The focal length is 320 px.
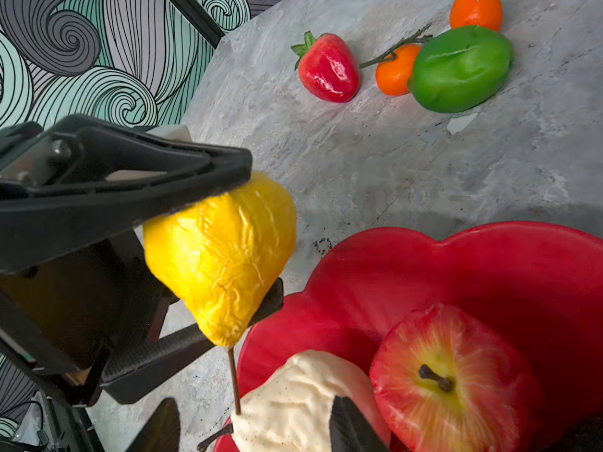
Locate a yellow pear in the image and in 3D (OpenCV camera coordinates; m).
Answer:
[223, 255], at (-0.024, 0.008, 0.098)

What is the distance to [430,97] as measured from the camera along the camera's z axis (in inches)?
10.38

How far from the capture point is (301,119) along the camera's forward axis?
402 mm

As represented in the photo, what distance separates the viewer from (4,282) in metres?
0.083

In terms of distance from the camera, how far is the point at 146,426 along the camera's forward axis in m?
0.074

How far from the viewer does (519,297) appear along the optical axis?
176 mm

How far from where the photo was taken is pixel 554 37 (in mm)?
259

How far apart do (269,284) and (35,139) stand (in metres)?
0.094

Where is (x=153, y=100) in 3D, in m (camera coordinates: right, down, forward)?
(-0.326, -0.260, 0.672)

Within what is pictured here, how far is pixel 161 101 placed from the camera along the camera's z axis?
687 mm

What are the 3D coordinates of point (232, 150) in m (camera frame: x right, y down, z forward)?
(-0.023, -0.023, 0.105)

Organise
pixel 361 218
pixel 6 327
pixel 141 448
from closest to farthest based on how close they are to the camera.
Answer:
1. pixel 141 448
2. pixel 6 327
3. pixel 361 218

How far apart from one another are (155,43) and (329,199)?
59.4cm

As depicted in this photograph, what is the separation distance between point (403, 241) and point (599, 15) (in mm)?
201

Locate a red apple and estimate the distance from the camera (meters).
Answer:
(448, 395), 0.138 meters

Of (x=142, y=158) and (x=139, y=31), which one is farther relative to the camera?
(x=139, y=31)

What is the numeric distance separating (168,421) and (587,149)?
257 mm

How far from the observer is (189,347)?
12.2 centimetres

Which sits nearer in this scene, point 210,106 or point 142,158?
point 142,158
